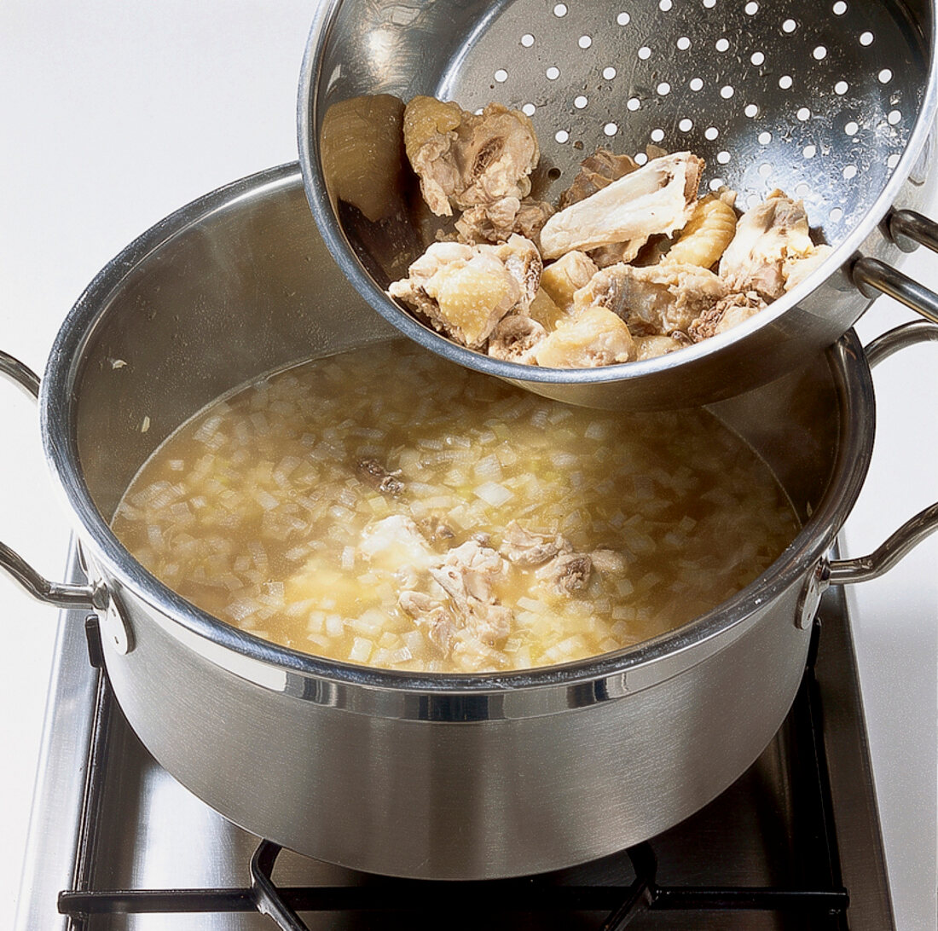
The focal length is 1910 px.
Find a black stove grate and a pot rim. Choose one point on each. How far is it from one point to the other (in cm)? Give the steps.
Black stove grate: at (491, 893), depth ≈ 65.6 cm
Pot rim: at (394, 680), depth ≈ 55.8 cm
Difference across the image ≈ 8.9 cm
Depth difference = 65.6 − 55.8 = 9.8 cm
Distance = √(difference across the image² + depth difference²) = √(8.9² + 9.8²) = 13.2 cm
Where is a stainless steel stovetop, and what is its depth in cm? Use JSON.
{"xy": [697, 858], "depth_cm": 67.6}
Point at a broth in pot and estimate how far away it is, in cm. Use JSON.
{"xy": [450, 514], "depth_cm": 74.7}
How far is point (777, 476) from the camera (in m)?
0.759
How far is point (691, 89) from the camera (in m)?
0.686
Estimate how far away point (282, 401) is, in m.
0.801
